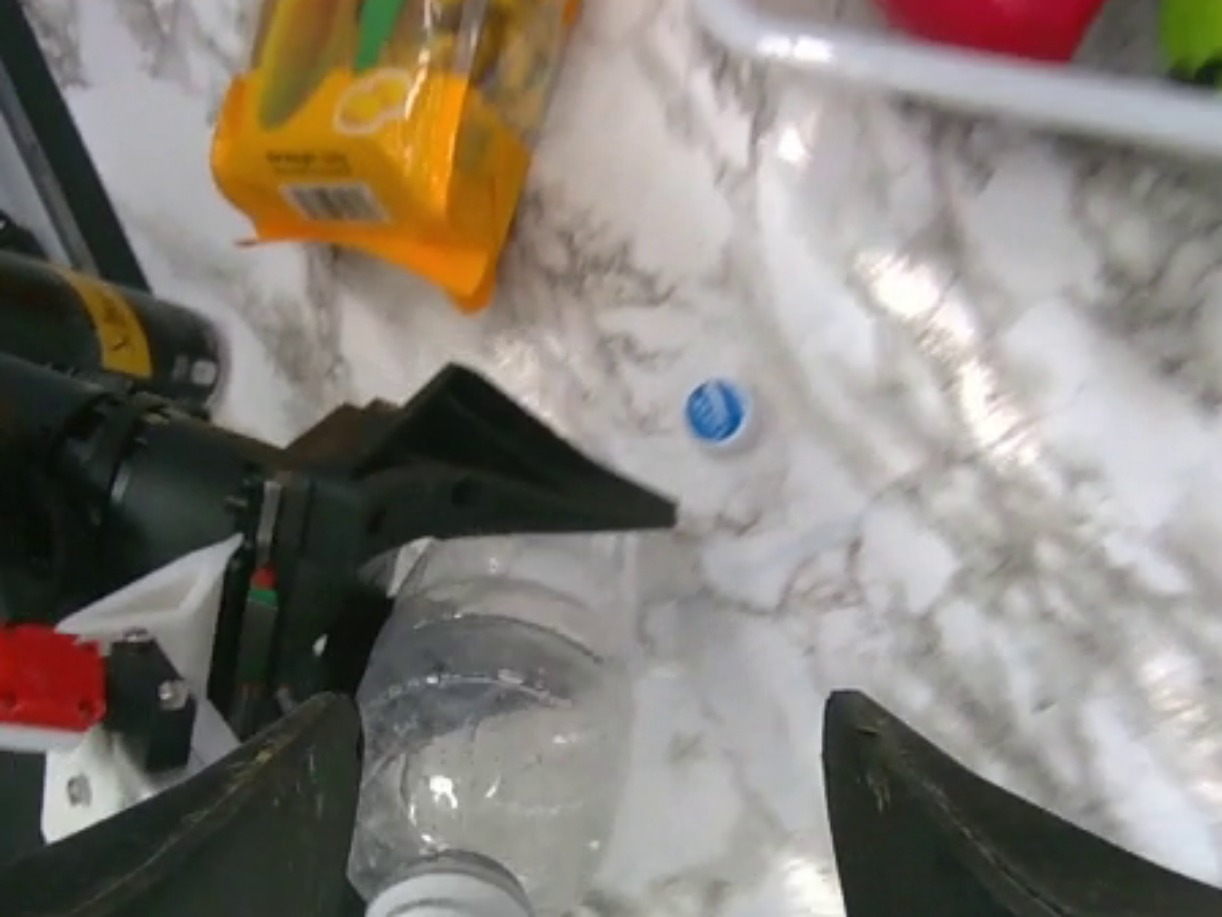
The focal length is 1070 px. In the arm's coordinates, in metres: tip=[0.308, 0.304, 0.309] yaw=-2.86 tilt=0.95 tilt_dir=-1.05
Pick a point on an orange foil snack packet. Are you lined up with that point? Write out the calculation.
Orange foil snack packet: at (382, 121)
Where the gripper would land if it went straight down: (849, 651)
Gap right in the image ≈ -0.155 m
Gap up in the image ≈ 0.198 m
Image right, in the arm's axes = (cos(yaw), sin(yaw)) = (cos(-2.86), sin(-2.86)) = (-0.961, -0.278)
Image up, in the arm's axes = (-sin(yaw), cos(yaw)) = (0.278, -0.961)
Move = gap right × image right + gap up × image up = -0.155 × (-0.961, -0.278) + 0.198 × (0.278, -0.961) = (0.204, -0.147) m
Target = tip + move = (0.308, 0.304) + (0.204, -0.147) = (0.512, 0.157) m
Distance to move = √(0.204² + (-0.147)²) = 0.251 m
Lined up (within 0.02 m)? 0.251 ≥ 0.02, so no
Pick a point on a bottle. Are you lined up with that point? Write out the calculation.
Bottle: at (496, 692)
Where the gripper would land if it went straight down: (849, 651)
Gap right in the image ≈ -0.045 m
Gap up in the image ≈ -0.001 m
Image right, in the arm's axes = (cos(yaw), sin(yaw)) = (cos(-2.86), sin(-2.86)) = (-0.961, -0.278)
Image up, in the arm's axes = (-sin(yaw), cos(yaw)) = (0.278, -0.961)
Move = gap right × image right + gap up × image up = -0.045 × (-0.961, -0.278) + (-0.001) × (0.278, -0.961) = (0.043, 0.013) m
Target = tip + move = (0.308, 0.304) + (0.043, 0.013) = (0.351, 0.317) m
Distance to move = √(0.043² + 0.013²) = 0.045 m
Lined up (within 0.02 m)? 0.045 ≥ 0.02, so no
